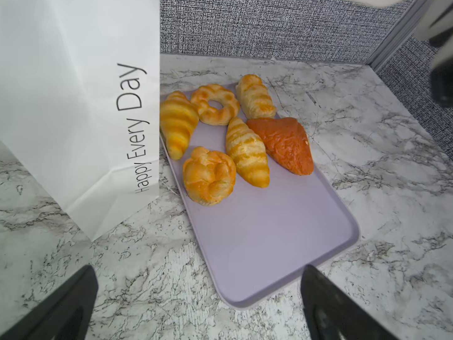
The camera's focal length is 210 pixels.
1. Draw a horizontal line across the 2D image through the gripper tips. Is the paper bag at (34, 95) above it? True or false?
True.
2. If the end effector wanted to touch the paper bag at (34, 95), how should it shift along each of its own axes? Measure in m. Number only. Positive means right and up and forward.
-0.095, 0.063, 0.066
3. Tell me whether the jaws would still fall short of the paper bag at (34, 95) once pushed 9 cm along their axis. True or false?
False.
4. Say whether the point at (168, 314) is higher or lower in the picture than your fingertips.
Lower.
